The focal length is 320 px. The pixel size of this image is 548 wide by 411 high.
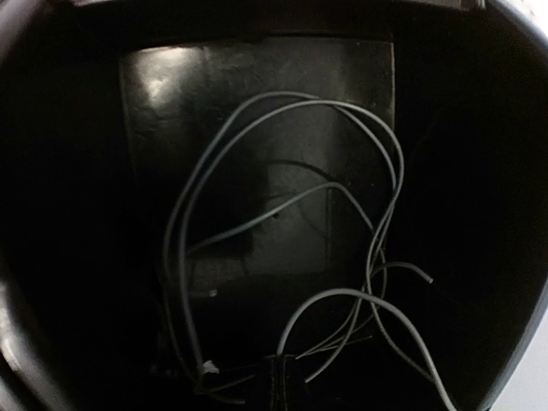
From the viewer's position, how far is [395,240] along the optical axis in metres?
0.13

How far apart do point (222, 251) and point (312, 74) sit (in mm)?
72

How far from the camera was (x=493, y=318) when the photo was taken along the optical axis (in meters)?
0.07

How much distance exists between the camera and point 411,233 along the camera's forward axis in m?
0.12

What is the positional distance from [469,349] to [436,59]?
0.09 metres

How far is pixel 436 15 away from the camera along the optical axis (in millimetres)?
70

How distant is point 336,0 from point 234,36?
40mm

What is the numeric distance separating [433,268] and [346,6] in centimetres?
8.9

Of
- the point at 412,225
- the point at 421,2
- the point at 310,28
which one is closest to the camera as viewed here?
the point at 421,2

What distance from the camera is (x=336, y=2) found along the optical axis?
65 mm

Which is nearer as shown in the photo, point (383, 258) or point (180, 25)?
point (180, 25)

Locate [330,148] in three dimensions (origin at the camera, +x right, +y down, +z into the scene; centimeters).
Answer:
(2.0, -2.0, 11.4)

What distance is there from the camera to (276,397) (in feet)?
0.23

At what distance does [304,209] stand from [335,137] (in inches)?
1.14

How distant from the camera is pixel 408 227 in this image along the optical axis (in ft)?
0.39

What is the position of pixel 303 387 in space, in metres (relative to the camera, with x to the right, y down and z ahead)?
(0.008, 0.046, 0.073)

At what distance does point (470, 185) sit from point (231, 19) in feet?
0.27

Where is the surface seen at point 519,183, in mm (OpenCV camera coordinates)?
(62, -6, 65)

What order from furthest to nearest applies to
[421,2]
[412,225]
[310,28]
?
[412,225], [310,28], [421,2]

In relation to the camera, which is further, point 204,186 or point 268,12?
point 204,186

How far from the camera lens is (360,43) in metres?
0.10

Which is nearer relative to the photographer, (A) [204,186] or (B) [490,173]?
(B) [490,173]

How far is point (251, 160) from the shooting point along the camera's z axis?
11.0 cm
